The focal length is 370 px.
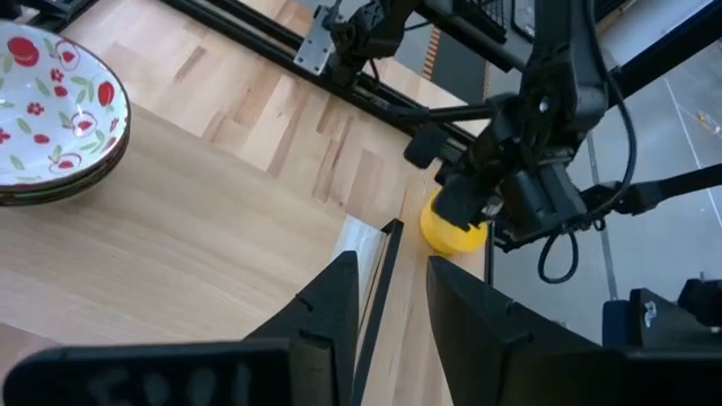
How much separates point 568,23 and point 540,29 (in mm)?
25

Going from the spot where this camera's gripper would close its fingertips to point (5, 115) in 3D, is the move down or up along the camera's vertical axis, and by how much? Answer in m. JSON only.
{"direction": "up", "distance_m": 0.081}

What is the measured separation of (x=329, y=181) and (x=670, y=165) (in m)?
3.684

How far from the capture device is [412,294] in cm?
55.8

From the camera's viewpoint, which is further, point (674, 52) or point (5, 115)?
point (674, 52)

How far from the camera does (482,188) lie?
1.458ft

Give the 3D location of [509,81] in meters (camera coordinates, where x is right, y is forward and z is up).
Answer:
(0.987, 2.473, 0.848)

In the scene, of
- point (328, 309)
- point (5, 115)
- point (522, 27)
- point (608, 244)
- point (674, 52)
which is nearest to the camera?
point (328, 309)

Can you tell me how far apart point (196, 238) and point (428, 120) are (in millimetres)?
483

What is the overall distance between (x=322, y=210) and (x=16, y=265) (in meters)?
0.237

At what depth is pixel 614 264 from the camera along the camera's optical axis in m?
2.065

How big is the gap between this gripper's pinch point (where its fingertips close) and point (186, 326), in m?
0.237

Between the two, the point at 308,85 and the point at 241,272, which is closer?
the point at 241,272

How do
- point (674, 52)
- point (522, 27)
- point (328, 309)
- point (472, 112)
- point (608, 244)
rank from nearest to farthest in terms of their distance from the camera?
point (328, 309) → point (674, 52) → point (472, 112) → point (522, 27) → point (608, 244)

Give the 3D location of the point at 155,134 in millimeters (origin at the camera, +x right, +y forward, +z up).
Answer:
(-191, 332, 65)

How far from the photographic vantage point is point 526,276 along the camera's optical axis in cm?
170.9

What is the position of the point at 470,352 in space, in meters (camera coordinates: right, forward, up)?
(0.022, 0.074, -0.030)

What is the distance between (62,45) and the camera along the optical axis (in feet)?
0.813

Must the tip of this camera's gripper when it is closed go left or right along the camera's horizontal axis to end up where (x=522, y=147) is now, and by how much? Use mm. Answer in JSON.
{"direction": "right", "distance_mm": 146}

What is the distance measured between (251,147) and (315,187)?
11.1cm

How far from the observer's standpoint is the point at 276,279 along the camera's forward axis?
0.327m

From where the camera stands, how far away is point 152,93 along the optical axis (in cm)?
50.3

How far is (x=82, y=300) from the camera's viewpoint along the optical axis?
0.845ft

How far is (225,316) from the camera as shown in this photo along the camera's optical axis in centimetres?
29.5

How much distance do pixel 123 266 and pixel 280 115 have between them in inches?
14.41

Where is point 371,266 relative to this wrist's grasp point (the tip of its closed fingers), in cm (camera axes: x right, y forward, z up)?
(-0.2, 26.5, -4.3)
